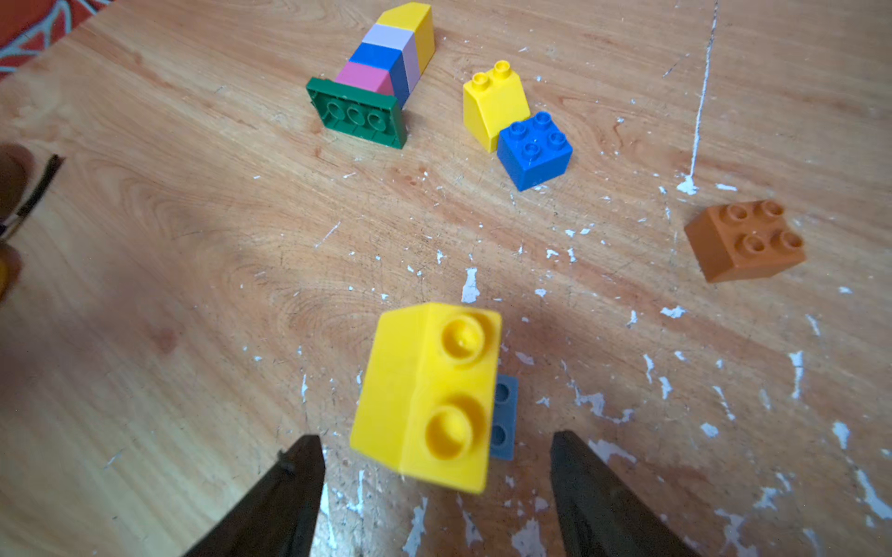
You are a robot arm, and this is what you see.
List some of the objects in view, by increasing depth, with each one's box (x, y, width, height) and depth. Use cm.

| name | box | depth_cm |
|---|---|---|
| yellow toy block | [350, 303, 152, 190] | 6.0 |
| blue toy block | [490, 375, 29, 86] | 13.1 |
| brown toy block | [685, 200, 121, 83] | 14.6 |
| blue toy block | [497, 111, 76, 80] | 17.9 |
| yellow toy block | [463, 60, 68, 93] | 19.1 |
| multicolored toy block stack | [307, 2, 128, 146] | 19.2 |
| blue toy block | [349, 42, 61, 66] | 20.6 |

